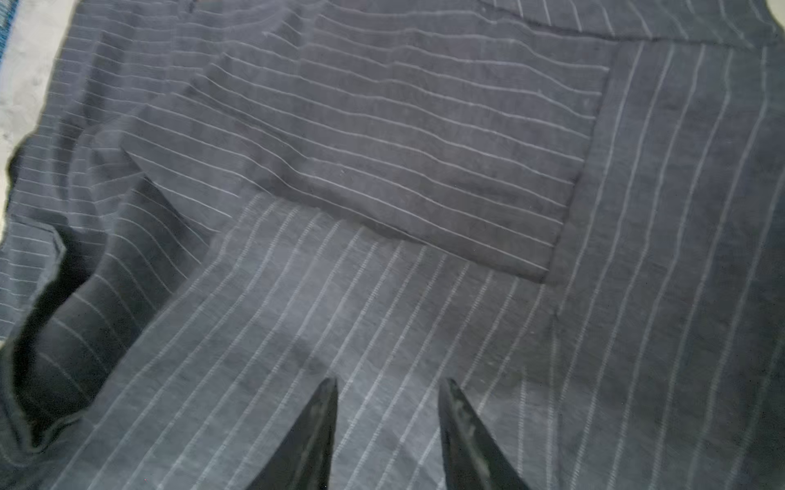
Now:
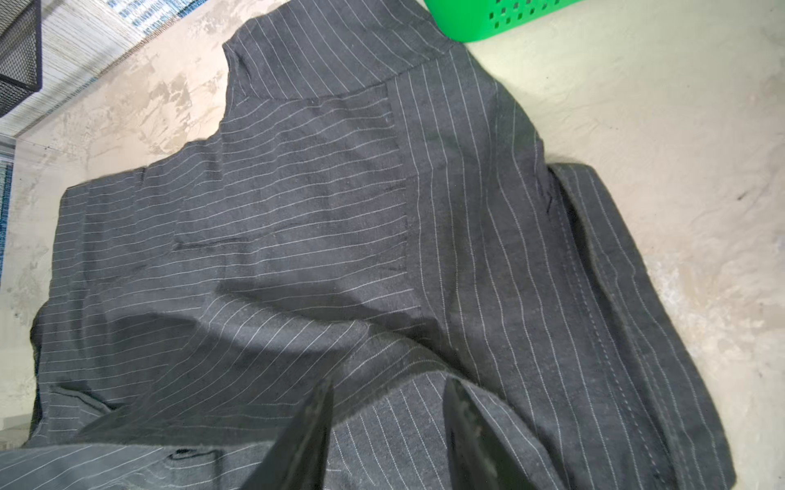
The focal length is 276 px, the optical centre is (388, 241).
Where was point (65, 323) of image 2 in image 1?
[48, 161]
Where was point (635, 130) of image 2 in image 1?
out of view
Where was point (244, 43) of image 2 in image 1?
out of view
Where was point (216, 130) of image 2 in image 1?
out of view
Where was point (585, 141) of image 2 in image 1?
out of view
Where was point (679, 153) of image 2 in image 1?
out of view
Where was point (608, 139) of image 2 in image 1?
out of view
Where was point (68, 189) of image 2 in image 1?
out of view
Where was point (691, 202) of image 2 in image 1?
out of view
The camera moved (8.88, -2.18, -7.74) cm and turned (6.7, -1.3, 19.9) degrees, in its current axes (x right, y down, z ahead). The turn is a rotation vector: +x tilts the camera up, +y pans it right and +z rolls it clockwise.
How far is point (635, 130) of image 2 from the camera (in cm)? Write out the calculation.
Same point in image 1: out of view, so can't triangulate
Depth ≈ 17.2 cm
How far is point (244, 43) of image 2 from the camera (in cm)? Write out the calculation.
Same point in image 1: out of view, so can't triangulate
Depth ≈ 30.4 cm
